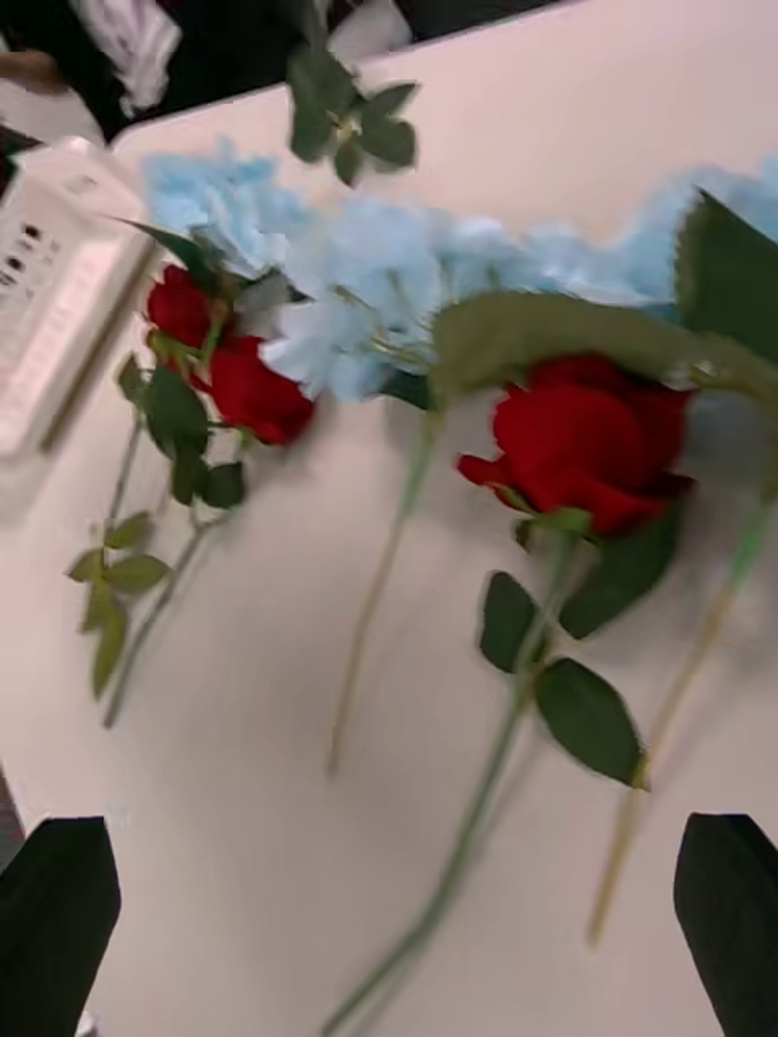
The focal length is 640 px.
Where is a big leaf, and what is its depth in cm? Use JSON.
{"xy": [584, 715], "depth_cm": 25.5}
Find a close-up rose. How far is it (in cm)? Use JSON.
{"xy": [598, 438], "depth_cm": 22.9}
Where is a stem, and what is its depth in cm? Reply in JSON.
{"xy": [522, 682], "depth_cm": 27.2}
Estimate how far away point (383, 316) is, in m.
0.298
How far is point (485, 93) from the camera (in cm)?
44.8
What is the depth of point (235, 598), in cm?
42.9
